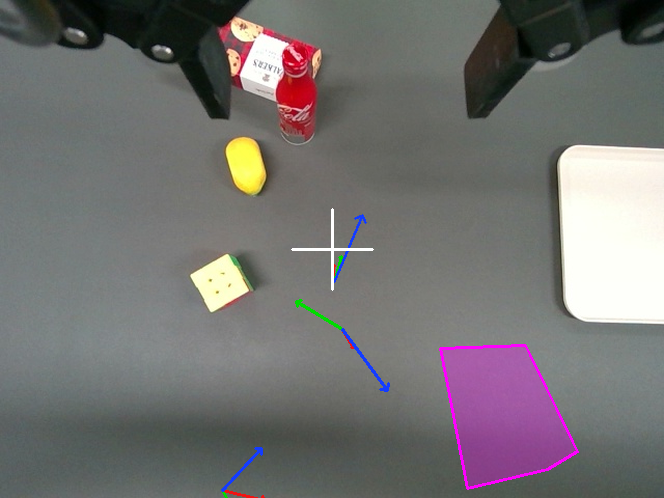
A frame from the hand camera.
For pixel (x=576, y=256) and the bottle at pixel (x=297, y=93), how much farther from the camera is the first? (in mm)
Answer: 123
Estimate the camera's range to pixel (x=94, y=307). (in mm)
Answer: 564
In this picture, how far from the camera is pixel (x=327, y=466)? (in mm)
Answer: 550
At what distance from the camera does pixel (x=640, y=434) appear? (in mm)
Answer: 568
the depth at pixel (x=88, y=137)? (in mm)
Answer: 592
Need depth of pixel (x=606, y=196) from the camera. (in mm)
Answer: 604
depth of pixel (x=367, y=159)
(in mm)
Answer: 601
